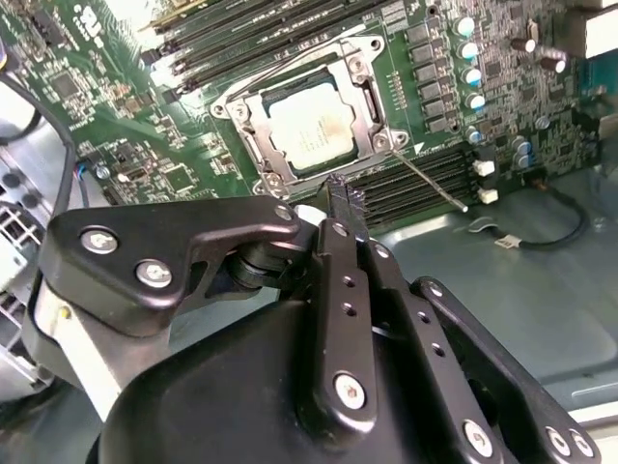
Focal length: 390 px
the metal-framed socket at pixel (363, 98) range from camera ... 8.4 inches
d_depth(the spot at (351, 220), the spot at (389, 386)) ... 2.3 inches
dist the spot at (148, 226) to the metal-framed socket at pixel (363, 98) ... 6.5 inches
estimated depth of the spot at (58, 276) ... 2.7 inches
the spot at (572, 127) depth estimate ... 9.0 inches
measured depth of the spot at (364, 293) ... 3.6 inches
true distance the spot at (364, 293) to the spot at (572, 127) ... 8.5 inches
the spot at (396, 443) depth from viewpoint ... 2.6 inches
